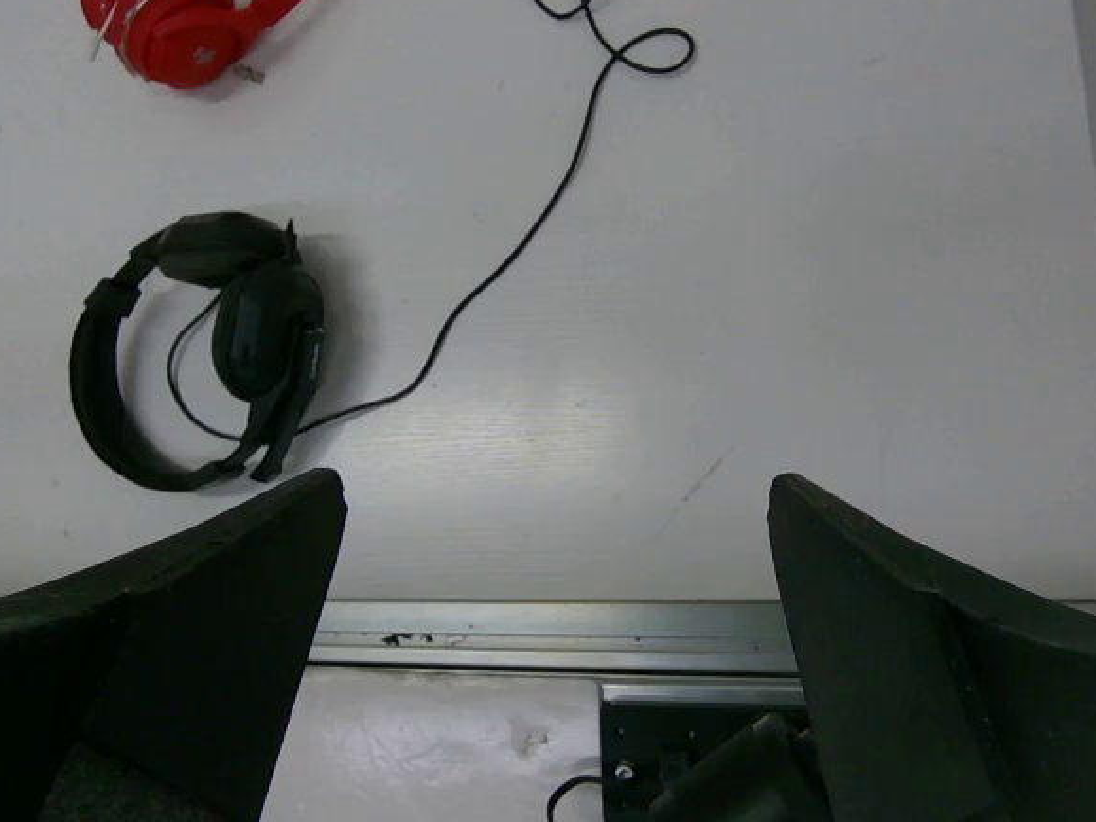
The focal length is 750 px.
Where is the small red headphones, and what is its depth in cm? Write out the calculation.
Pixel: (167, 10)
Edge pixels: (86, 16), (284, 16)
Apparent span = 284 - 86 = 198 px
Actual span ≈ 13.5 cm
Depth = focal length · actual span / apparent span = 750 · 13.5 / 198 = 51.1 cm
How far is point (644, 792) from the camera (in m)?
0.416
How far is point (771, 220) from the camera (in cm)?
45.3
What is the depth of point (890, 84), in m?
0.447
